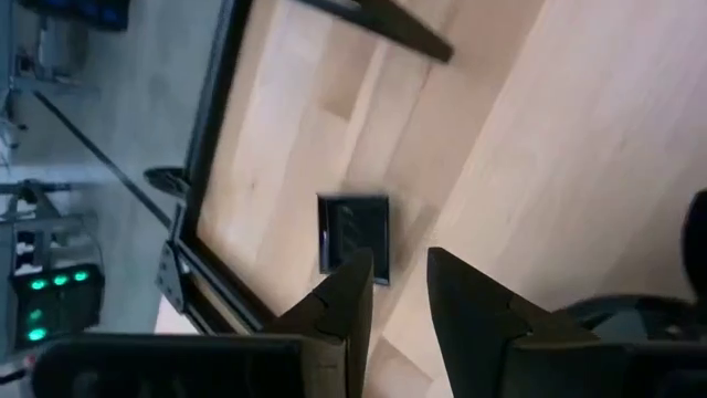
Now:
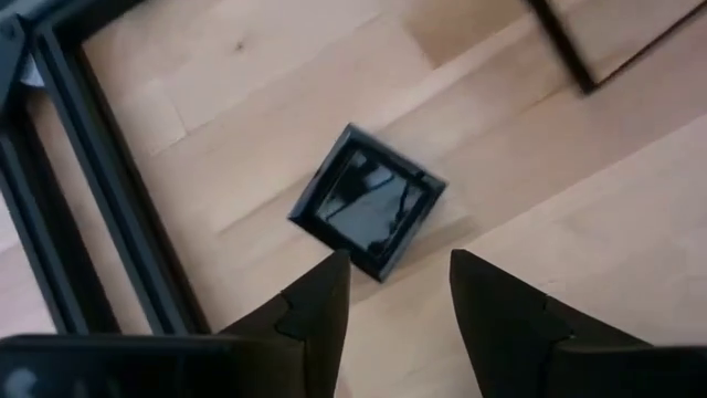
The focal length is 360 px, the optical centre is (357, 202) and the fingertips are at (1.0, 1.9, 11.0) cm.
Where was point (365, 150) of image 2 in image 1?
[342, 203]
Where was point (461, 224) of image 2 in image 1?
[424, 212]
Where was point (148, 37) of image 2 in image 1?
[215, 209]
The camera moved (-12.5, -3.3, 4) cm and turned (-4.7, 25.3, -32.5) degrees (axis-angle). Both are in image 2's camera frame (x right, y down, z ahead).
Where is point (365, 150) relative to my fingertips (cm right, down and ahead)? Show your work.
Match in image 1: (342, 203)
Lens distortion: small
Without the rotation = (342, 203) rotated by (4.7, -25.3, 32.5) degrees = (188, 115)
Parallax in x = 188 - 365 = -177 px
Pixels from centre = 188 - 357 = -169 px
Depth = (focal length * move right - pixels from centre * move ahead) / parallax = (360 * (-12.5) - (-169) * 4) / (-177) = (-4500 - (-676)) / (-177) = -3824 / (-177) = 21.6 cm
Right of the camera = (x - centre x) * depth / focal length = (365 - 357) * 21.6 / 360 = 0.5 cm
Down from the camera = (y - centre y) * depth / focal length = (150 - 202) * 21.6 / 360 = -3.1 cm
Offset = (right, down, depth) - fingertips = (0.5, -3.1, 21.6) - (1.0, 1.9, 11.0) = (-0.5, -5.0, 10.6) cm
If I closed now, would that point be between the fingertips? no
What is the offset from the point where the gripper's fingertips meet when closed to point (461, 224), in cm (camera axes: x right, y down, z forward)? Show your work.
Match in image 1: (424, 212)
Lens distortion: small
Without the rotation = (424, 212) rotated by (4.7, -25.3, 32.5) degrees = (263, 173)
Parallax in x = 263 - 461 = -198 px
Pixels from centre = 263 - 357 = -94 px
Depth = (focal length * move right - pixels from centre * move ahead) / parallax = (360 * (-12.5) - (-94) * 4) / (-198) = (-4500 - (-376)) / (-198) = -4124 / (-198) = 20.8 cm
Right of the camera = (x - centre x) * depth / focal length = (461 - 357) * 20.8 / 360 = 6.0 cm
Down from the camera = (y - centre y) * depth / focal length = (224 - 202) * 20.8 / 360 = 1.3 cm
Offset = (right, down, depth) - fingertips = (6.0, 1.3, 20.8) - (1.0, 1.9, 11.0) = (5.0, -0.6, 9.8) cm
If I closed now, would that point be between the fingertips? no
